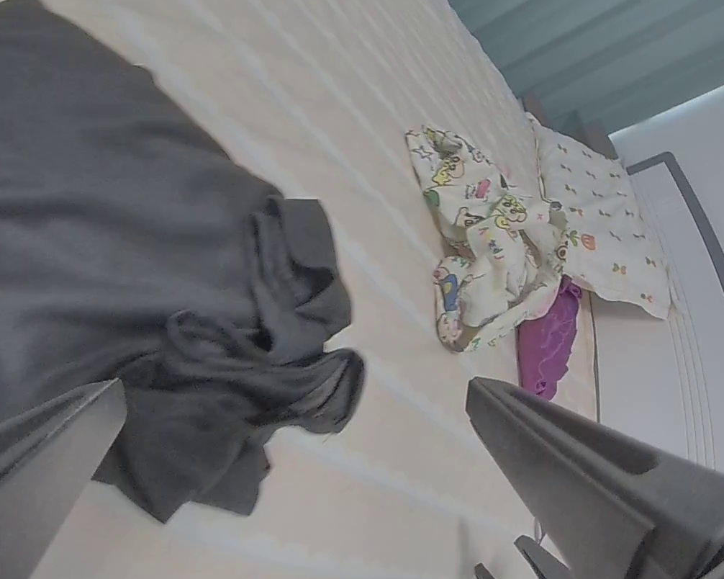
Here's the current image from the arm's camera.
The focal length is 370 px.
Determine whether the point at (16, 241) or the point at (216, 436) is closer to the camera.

point at (16, 241)

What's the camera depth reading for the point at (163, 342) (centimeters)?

17.0

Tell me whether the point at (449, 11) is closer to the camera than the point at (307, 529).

no

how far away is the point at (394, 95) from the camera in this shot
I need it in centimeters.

46.2

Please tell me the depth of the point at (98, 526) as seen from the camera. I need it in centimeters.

14.3

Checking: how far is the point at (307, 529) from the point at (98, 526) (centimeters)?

13.7

